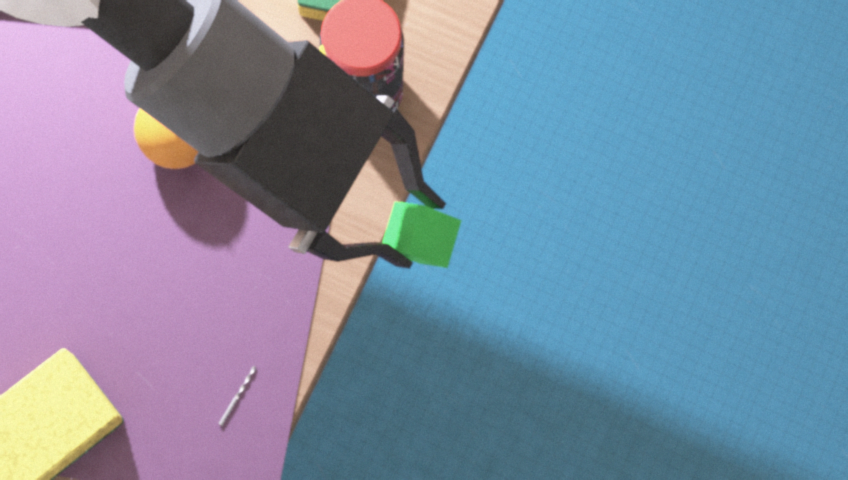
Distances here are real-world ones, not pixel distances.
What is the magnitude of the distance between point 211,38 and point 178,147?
0.43 metres

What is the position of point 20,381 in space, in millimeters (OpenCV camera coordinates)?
(-308, 108, 1021)

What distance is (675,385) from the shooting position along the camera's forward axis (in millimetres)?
1856

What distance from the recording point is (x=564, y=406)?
1.84 metres

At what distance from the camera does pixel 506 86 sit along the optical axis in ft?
6.42

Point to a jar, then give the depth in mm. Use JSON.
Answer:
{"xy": [367, 45], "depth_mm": 992}

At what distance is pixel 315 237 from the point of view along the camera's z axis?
707 millimetres

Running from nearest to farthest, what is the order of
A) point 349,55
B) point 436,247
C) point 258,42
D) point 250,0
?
point 258,42 < point 436,247 < point 349,55 < point 250,0

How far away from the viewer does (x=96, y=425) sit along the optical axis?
101.3 cm

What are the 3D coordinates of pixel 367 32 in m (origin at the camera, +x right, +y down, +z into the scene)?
(-0.042, -0.154, 0.995)

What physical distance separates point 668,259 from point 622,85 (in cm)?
26.8

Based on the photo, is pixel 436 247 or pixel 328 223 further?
pixel 436 247

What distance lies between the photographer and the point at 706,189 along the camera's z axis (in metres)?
1.93

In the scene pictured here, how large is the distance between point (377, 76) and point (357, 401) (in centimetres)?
90.4

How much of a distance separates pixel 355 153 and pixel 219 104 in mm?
84

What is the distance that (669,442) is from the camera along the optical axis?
1837 mm

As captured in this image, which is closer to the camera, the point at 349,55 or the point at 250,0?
the point at 349,55

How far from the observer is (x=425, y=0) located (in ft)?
3.74
